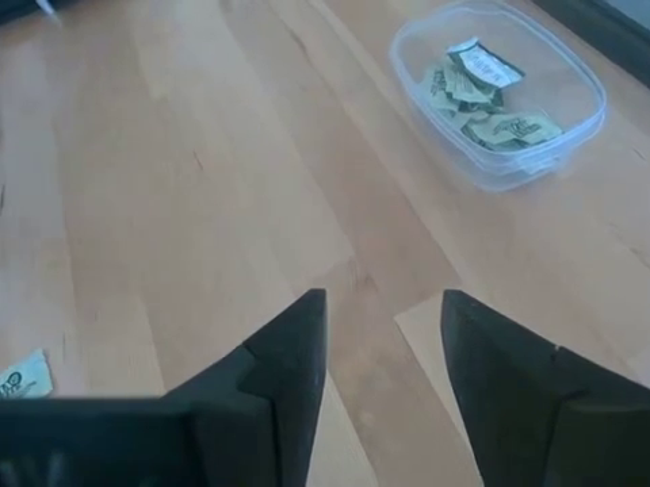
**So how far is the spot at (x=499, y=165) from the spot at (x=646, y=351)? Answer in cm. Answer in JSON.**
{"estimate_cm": 12.3}

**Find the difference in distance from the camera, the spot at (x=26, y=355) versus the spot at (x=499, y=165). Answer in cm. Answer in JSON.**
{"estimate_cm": 4.0}

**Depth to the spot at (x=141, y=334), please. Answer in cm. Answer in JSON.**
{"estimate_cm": 27.9}

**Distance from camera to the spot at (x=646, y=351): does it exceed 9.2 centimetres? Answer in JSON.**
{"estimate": true}

